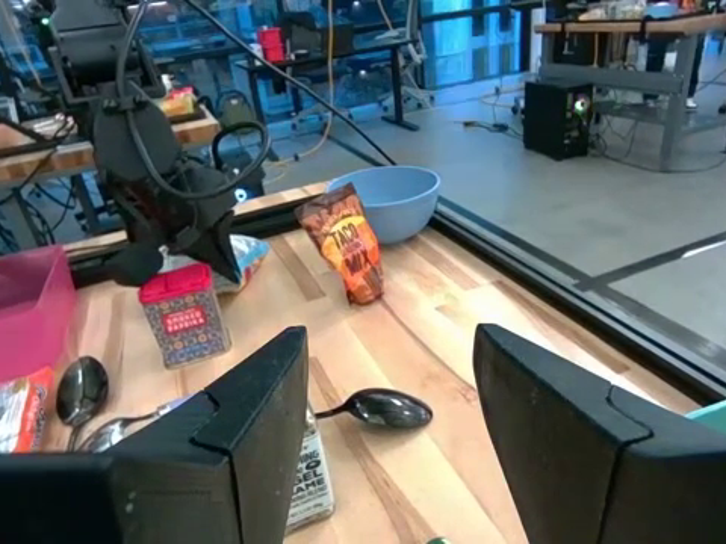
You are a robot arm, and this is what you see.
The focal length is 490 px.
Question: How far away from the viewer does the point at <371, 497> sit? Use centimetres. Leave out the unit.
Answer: 32.4

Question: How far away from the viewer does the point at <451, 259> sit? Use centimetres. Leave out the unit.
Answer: 59.5

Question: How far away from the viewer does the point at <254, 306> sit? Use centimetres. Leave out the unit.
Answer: 55.6

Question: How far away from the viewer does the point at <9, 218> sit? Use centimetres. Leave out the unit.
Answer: 153.5

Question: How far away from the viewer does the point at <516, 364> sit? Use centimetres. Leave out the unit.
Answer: 9.1

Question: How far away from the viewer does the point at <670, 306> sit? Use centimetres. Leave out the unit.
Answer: 188.9

